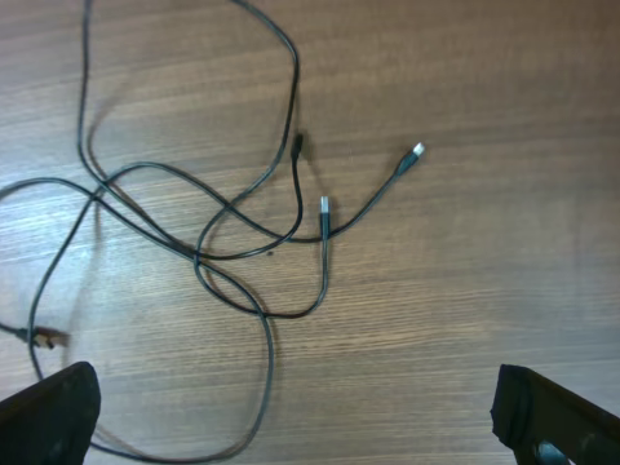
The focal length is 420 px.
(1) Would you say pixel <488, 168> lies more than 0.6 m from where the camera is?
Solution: no
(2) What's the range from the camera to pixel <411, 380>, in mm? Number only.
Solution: 326
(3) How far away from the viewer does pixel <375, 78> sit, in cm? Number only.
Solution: 33.0
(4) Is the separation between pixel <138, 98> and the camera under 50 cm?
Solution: yes
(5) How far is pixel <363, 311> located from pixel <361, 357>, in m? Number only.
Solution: 0.035
